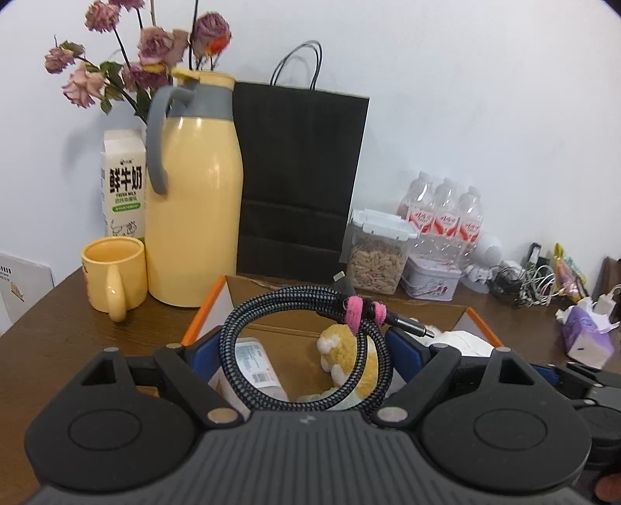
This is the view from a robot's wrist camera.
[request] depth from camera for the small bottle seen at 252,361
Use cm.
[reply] 21.5 cm
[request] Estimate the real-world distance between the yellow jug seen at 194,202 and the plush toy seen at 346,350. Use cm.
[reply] 23.6 cm
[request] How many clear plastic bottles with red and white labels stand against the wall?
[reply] three
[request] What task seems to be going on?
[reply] A coiled cable is being moved into or out of an open cardboard box on the table.
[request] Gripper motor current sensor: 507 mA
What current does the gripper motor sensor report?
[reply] 507 mA
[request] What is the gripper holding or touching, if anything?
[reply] a coiled black braided cable
